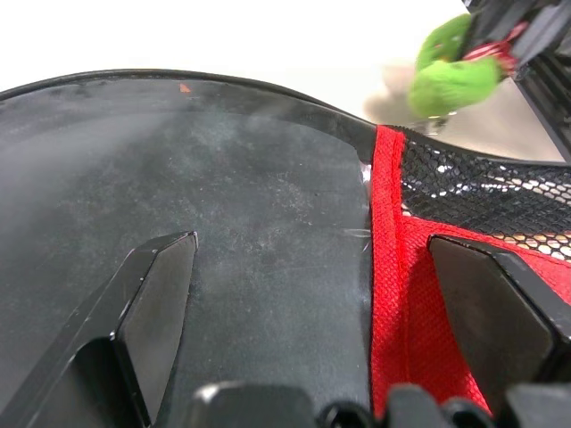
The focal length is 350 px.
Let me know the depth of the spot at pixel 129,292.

around 6.6 cm

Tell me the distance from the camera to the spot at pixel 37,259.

around 9.8 cm

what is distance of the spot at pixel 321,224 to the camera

around 11.7 cm

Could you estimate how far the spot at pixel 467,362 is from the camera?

around 8.4 cm

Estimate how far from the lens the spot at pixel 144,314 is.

around 6.6 cm

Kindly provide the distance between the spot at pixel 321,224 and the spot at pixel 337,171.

around 2.5 cm

